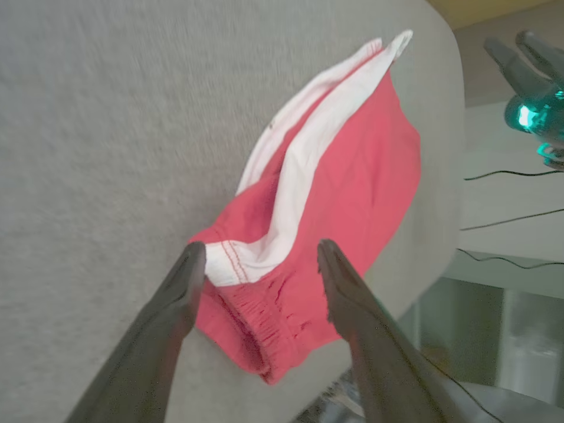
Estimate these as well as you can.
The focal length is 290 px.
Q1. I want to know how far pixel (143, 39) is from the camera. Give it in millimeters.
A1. Pixel (143, 39) sits about 140 mm away.

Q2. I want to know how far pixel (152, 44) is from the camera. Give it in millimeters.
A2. Pixel (152, 44) sits about 143 mm away.

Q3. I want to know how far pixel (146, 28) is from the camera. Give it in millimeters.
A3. Pixel (146, 28) sits about 141 mm away.

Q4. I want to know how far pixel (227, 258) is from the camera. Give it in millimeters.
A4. Pixel (227, 258) sits about 123 mm away.

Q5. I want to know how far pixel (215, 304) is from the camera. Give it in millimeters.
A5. Pixel (215, 304) sits about 148 mm away.

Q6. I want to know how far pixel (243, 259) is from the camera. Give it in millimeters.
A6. Pixel (243, 259) sits about 125 mm away.

